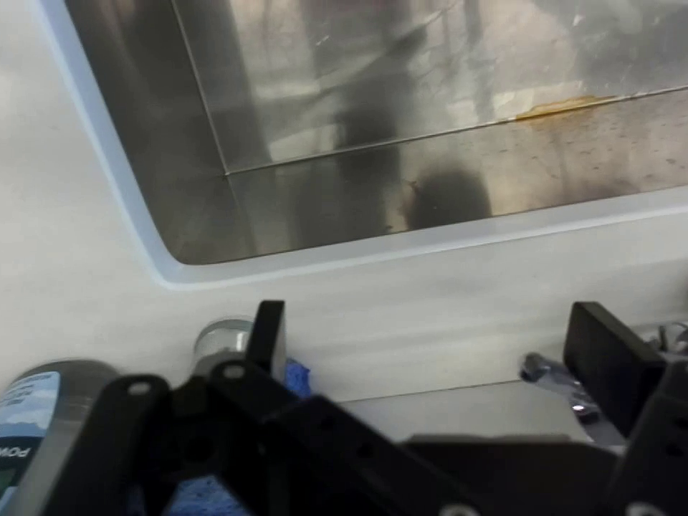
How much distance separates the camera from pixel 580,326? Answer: 15.4 cm.
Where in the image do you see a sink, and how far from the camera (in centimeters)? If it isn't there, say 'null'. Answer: 164,144, 30.0 cm
